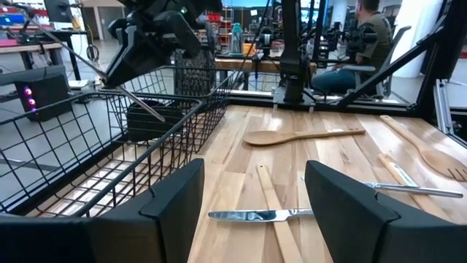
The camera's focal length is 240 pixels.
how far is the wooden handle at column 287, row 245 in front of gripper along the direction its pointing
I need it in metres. about 0.12 metres
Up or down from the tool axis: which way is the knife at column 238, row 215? down
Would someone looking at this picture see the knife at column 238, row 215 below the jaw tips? yes
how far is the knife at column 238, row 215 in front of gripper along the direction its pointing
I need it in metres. about 0.16 metres
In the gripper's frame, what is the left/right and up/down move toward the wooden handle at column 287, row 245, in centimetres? 5 centimetres right, 16 centimetres down
